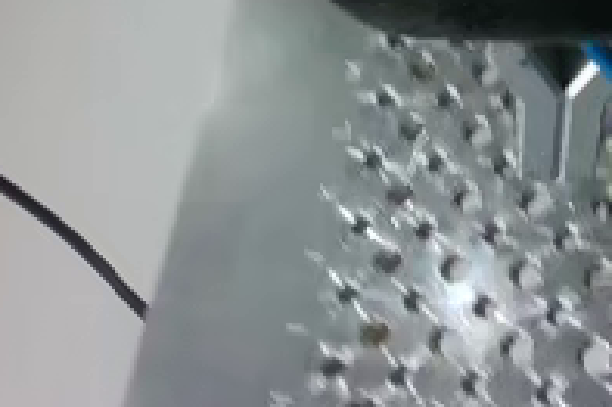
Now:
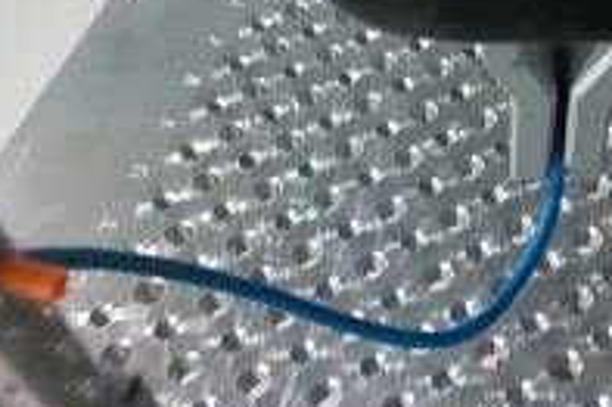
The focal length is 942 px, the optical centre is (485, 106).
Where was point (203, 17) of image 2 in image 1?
out of view
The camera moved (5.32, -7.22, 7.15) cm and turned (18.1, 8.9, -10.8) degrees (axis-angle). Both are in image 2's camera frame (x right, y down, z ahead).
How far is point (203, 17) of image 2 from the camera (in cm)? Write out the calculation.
In image 1: out of view, so can't triangulate
Estimated depth ≈ 34.9 cm
